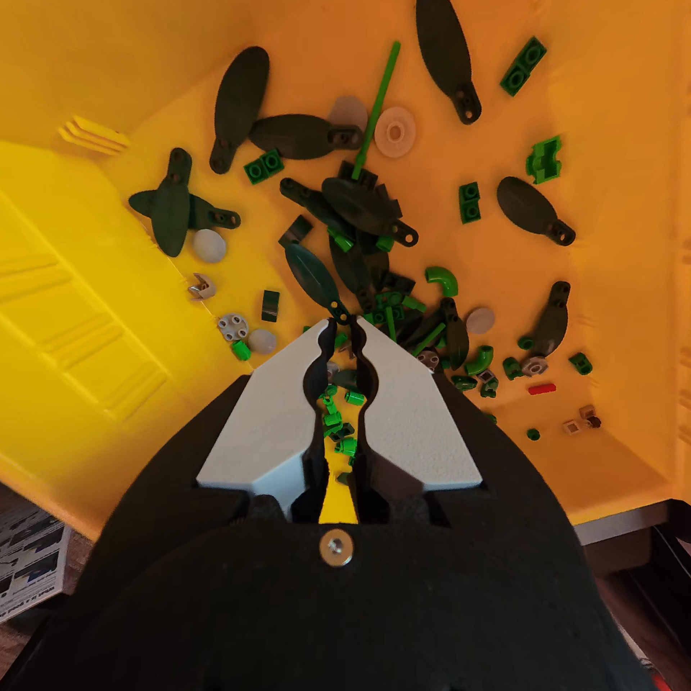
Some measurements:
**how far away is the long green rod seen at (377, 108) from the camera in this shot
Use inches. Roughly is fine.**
5

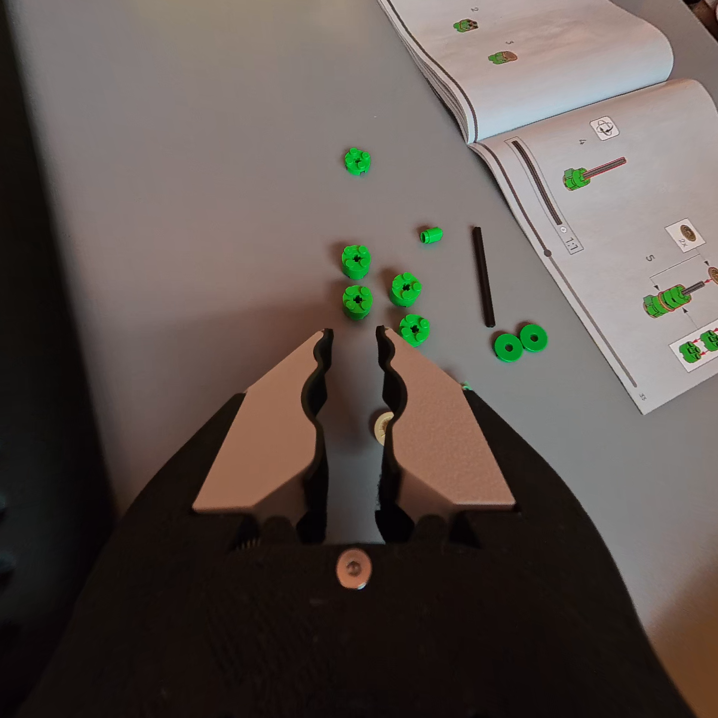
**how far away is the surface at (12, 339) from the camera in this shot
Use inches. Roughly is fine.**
5

